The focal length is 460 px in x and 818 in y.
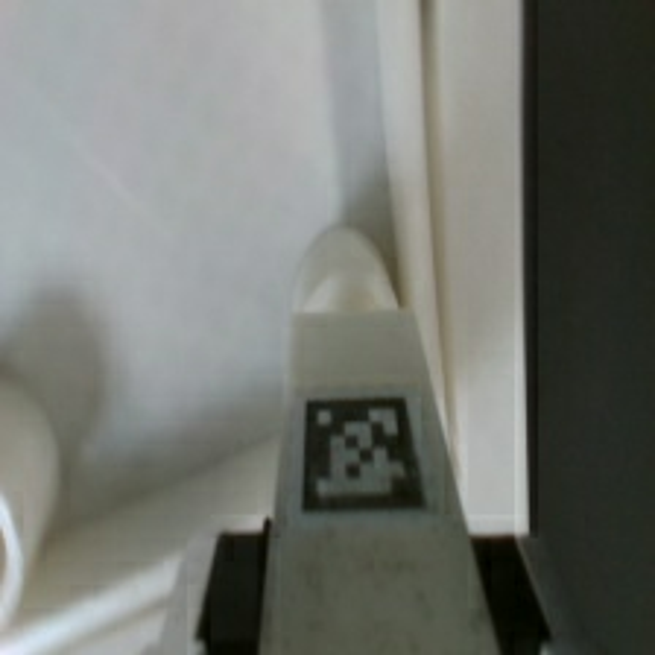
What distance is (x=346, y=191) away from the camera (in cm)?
14.5

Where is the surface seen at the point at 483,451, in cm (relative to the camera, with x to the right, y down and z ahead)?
(4.6, 2.2, 14.0)

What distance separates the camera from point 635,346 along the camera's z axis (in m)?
0.17

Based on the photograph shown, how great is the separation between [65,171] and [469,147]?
116 millimetres

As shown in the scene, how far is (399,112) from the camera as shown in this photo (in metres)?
0.12

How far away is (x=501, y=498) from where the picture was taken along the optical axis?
0.14m

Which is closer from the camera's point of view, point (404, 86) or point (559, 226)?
point (404, 86)

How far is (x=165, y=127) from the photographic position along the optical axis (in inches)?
5.41

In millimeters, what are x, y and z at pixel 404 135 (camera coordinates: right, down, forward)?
(19, -27, 118)

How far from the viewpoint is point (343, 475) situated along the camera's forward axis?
0.246 feet

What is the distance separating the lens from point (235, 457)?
0.16m

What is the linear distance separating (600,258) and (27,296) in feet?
0.61

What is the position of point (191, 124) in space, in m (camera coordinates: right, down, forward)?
(-0.042, -0.033, 0.138)

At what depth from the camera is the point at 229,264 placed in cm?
14.7

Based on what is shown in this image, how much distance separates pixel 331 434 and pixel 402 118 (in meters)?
0.06

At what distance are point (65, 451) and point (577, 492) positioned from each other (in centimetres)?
18.4

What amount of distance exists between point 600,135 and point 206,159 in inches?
4.94

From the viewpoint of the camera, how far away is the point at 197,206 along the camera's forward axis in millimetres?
142

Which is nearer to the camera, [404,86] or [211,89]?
[404,86]

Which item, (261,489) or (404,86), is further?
(261,489)
